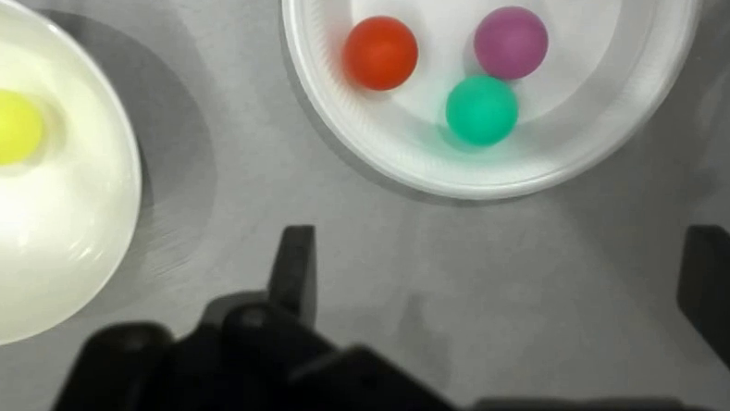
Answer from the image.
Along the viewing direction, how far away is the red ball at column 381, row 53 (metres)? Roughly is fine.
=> ~0.35 metres
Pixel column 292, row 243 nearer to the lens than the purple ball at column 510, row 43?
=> Yes
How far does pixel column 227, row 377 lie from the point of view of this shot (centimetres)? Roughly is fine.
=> ~11 centimetres
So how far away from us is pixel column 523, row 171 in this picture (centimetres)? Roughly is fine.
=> ~39 centimetres
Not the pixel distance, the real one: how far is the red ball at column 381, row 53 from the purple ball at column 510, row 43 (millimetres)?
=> ~66 millimetres
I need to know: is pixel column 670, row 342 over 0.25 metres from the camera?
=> Yes
